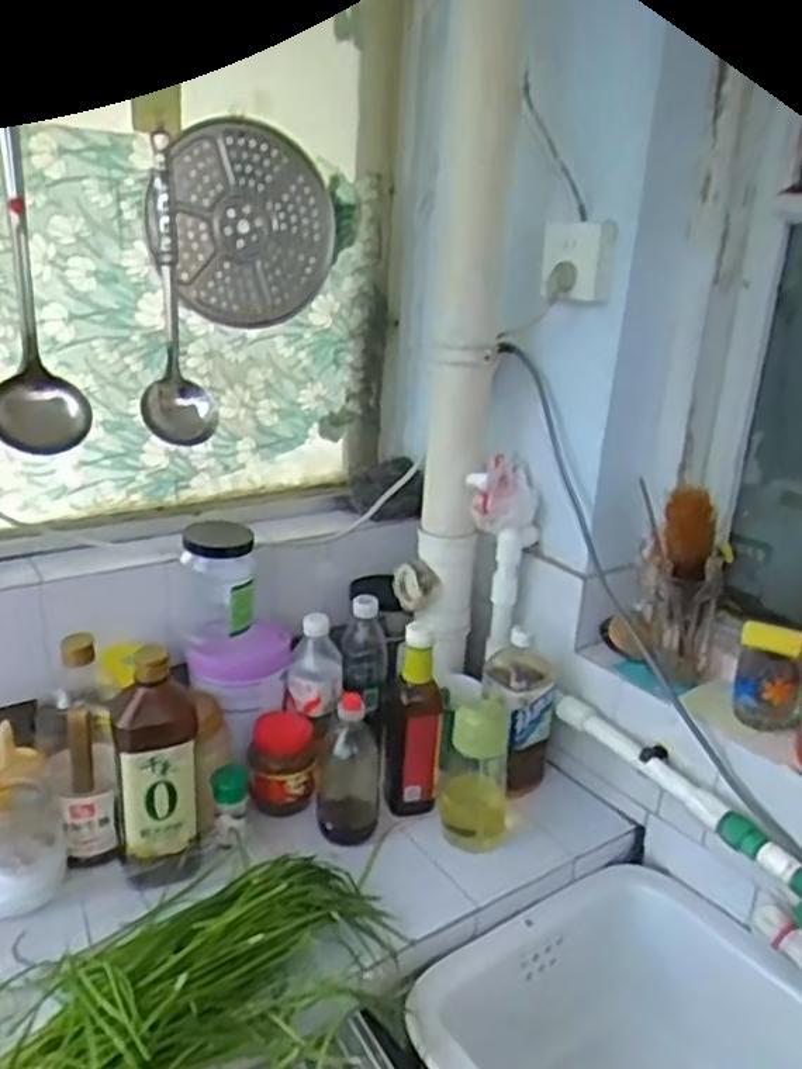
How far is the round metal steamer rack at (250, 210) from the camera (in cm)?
109.0
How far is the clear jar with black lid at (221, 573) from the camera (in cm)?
108.1
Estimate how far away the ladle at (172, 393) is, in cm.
104.6
